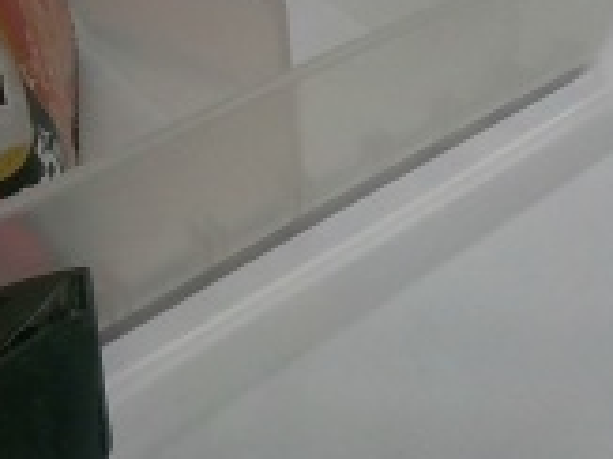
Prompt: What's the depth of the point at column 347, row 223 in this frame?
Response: 21.4 centimeters

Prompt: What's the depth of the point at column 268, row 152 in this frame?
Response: 18.1 centimeters

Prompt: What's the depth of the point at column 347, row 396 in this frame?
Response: 17.5 centimeters

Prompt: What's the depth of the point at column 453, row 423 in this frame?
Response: 16.8 centimeters

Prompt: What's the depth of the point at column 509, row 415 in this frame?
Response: 16.8 centimeters

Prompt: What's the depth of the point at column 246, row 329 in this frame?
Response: 19.0 centimeters

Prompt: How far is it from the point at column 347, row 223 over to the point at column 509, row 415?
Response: 6.9 centimeters

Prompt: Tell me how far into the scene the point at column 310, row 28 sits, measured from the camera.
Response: 28.1 centimeters

